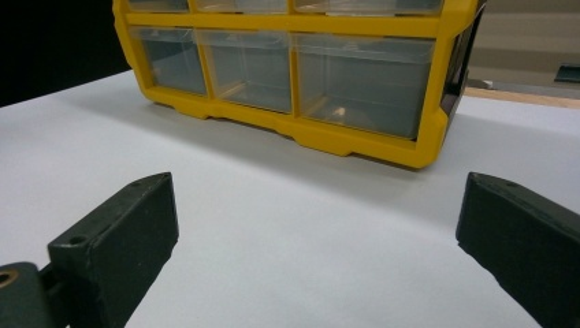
Q1. Estimate the camera's range to the spot at (286,99). In inches, please.
A1. It's roughly 11.9 in from the lens.

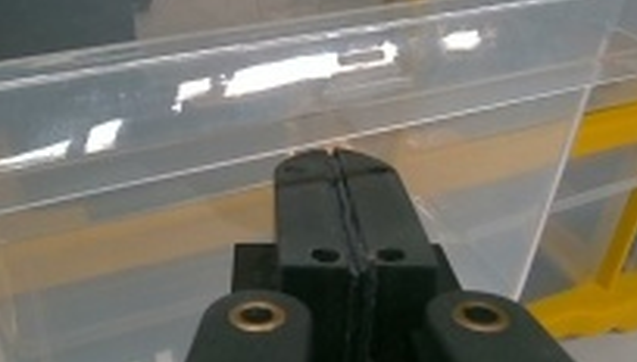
Q2. Estimate the camera's range to the spot at (326,257). In inches, please.
A2. It's roughly 3.4 in from the lens.

